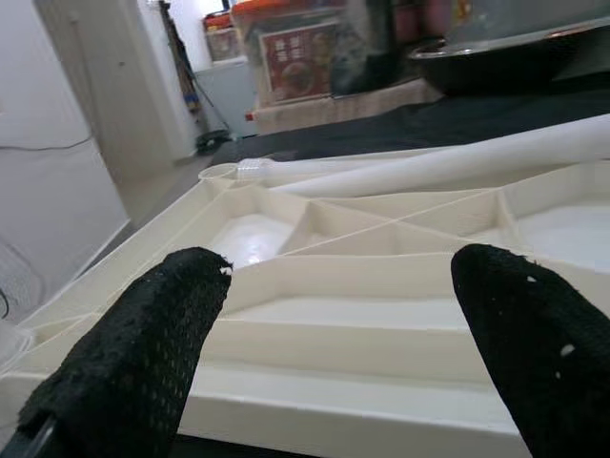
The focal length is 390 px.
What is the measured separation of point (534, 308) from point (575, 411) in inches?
0.66

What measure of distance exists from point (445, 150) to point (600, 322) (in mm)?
311

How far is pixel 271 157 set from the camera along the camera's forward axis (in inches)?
22.67

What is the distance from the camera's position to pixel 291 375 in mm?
202

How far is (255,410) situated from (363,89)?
0.973 meters

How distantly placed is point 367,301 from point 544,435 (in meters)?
0.173

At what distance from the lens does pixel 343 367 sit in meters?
0.195

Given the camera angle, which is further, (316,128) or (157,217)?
(316,128)

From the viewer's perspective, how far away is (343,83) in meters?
0.997

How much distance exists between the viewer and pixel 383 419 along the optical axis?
14.0cm

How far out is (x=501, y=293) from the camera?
79 millimetres

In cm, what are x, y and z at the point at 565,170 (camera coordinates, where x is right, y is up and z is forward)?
(21.1, 4.8, 30.8)

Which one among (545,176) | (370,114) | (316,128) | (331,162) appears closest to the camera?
(545,176)

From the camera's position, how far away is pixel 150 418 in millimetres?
65

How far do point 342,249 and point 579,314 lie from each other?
217 millimetres

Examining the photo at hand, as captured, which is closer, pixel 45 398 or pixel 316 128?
pixel 45 398

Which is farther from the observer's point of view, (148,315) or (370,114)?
(370,114)

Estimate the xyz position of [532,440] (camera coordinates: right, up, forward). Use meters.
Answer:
(0.042, -0.038, 0.070)

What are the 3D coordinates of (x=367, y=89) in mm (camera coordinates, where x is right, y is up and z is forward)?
(166, 367, 1009)

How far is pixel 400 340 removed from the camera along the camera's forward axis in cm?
18.1

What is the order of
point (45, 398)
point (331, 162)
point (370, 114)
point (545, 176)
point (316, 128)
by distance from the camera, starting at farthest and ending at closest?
point (370, 114) → point (316, 128) → point (331, 162) → point (545, 176) → point (45, 398)

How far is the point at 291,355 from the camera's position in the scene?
20.3 centimetres
